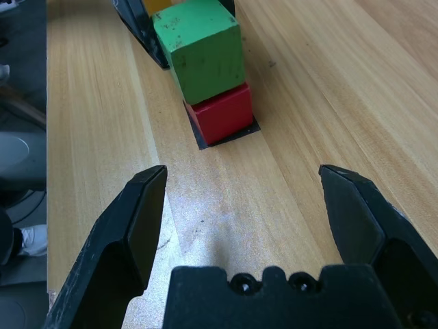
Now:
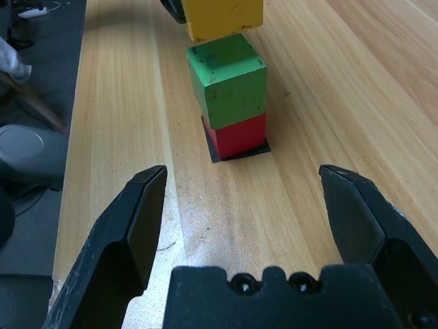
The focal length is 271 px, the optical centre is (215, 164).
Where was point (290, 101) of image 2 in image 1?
[276, 72]
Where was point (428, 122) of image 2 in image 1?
[428, 77]
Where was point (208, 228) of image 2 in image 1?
[202, 221]
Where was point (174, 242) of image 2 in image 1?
[169, 240]
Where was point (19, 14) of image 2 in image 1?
out of view
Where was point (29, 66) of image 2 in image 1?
[7, 66]
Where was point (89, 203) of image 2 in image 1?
[76, 208]
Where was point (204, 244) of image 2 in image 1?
[200, 238]
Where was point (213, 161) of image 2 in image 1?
[200, 148]
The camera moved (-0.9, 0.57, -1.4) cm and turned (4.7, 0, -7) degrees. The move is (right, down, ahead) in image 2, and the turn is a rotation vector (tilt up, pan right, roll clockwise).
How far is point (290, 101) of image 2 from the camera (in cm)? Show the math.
In image 1: (276, 72)
Lens distortion: small
Corrected for the turn = (276, 72) rotated by (-4.7, 0, 7) degrees = (284, 104)
Shift in x = 284 - 290 = -6 px, too small to triangulate
Depth ≈ 24.8 cm
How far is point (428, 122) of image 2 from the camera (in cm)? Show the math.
In image 1: (428, 77)
Lens distortion: small
Corrected for the turn = (428, 77) rotated by (-4.7, 0, 7) degrees = (432, 127)
Shift in y = 127 - 122 = 5 px, too small to triangulate
Depth ≈ 22.2 cm
